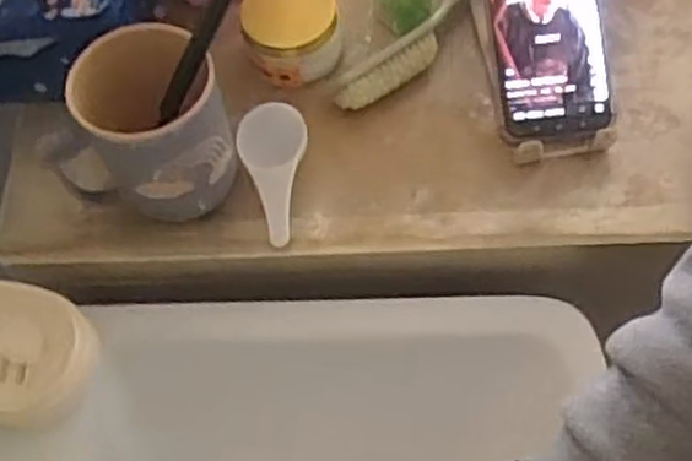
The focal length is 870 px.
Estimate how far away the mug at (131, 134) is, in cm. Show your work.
Edges: (154, 22), (154, 219)
Actual size ≈ 12.6 cm
Size in pixels = 219 - 22 = 197 px
Depth = focal length * actual size / size in pixels = 870 * 12.6 / 197 = 55.6 cm
